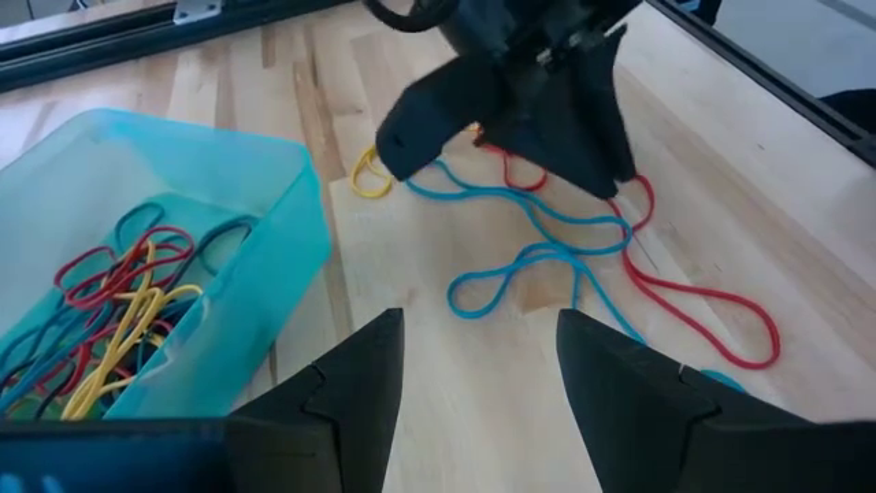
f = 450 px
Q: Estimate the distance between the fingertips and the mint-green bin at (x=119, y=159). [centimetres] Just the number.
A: 31.6
